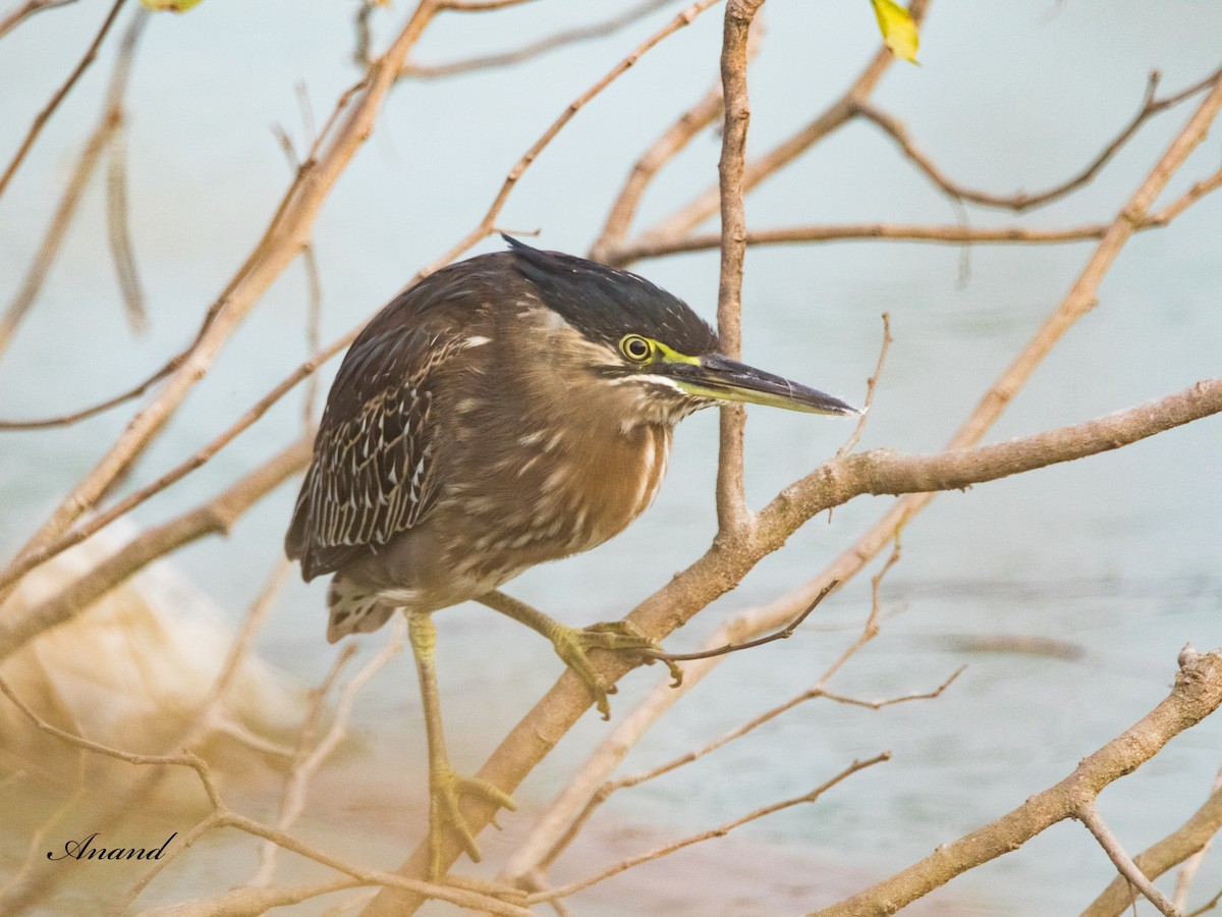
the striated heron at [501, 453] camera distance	28.3 inches
